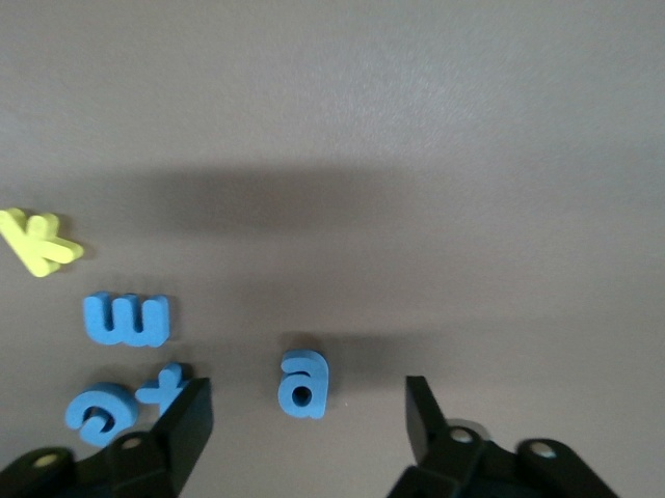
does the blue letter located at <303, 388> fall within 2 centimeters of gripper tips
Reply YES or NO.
NO

